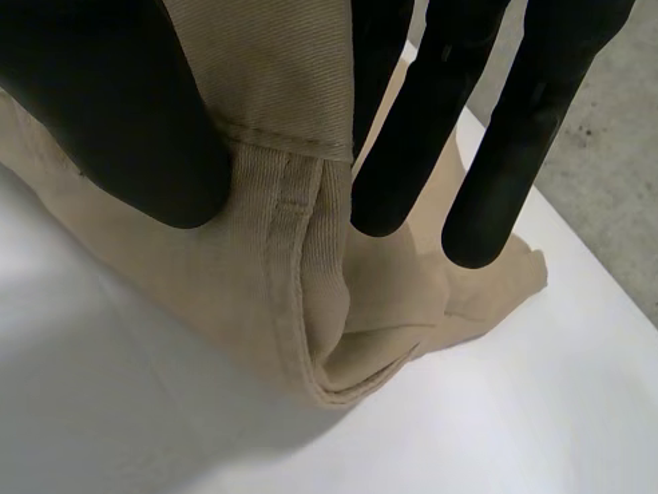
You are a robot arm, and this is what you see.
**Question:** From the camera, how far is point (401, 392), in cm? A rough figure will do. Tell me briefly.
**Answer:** The distance between the lens and point (401, 392) is 23 cm.

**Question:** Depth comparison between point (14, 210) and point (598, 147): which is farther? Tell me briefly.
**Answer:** Between point (14, 210) and point (598, 147), the more distant from the lens is point (598, 147).

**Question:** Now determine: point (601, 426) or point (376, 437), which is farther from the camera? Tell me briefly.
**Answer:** Depth comparison of point (601, 426) and point (376, 437): the farther is point (601, 426).

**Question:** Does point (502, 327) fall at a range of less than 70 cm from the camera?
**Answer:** Yep.

